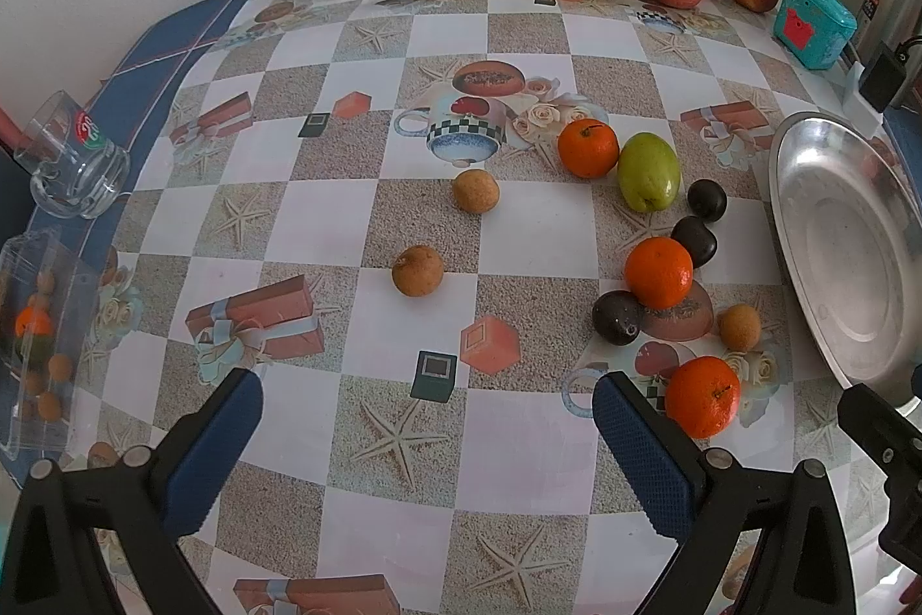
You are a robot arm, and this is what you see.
With x increasing rightward, is the step dx from the dark fruit at (707, 198) to the image centre positive? No.
To move the brown fruit at (418, 270) onto the spot of the green fruit at (649, 168) by the shortest path, which way does it go in the image, left or right? Right.
After a 90-degree clockwise rotation of the image, is the dark fruit at (707, 198) positioned below or above the brown fruit at (418, 270)? Below.
Which side edge of the image, right or left, would the green fruit at (649, 168) reach if pushed sideways along the longest route out? Left.
Taking image rows numbered from the bottom, is the row of the green fruit at (649, 168) minus the row of the brown fruit at (418, 270) positive or negative? Positive.
